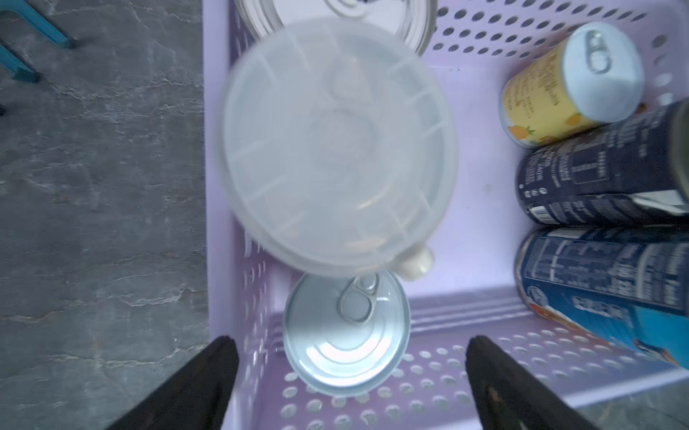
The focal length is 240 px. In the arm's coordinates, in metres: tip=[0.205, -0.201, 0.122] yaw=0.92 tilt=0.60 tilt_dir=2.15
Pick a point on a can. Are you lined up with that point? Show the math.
Can: at (580, 88)
Where the gripper would land if lowered vertically: (331, 315)
Offset right in the picture ≈ 0.186 m
Offset up in the picture ≈ 0.144 m
Picture right, in the arm's axes = (cos(yaw), sin(yaw)) = (cos(0.92), sin(0.92)) = (0.606, 0.796)
Picture up, in the arm's axes = (-sin(yaw), cos(yaw)) = (-0.796, 0.606)
Move = offset right × picture right + offset up × picture up = 0.186 × (0.606, 0.796) + 0.144 × (-0.796, 0.606) = (-0.002, 0.235) m
Goal = tip + move = (0.205, -0.201) + (-0.002, 0.235) = (0.203, 0.034) m
Length of the move = √((-0.002)² + 0.235²) = 0.235 m
Lined up (within 0.02 m)? 0.235 ≥ 0.02, so no
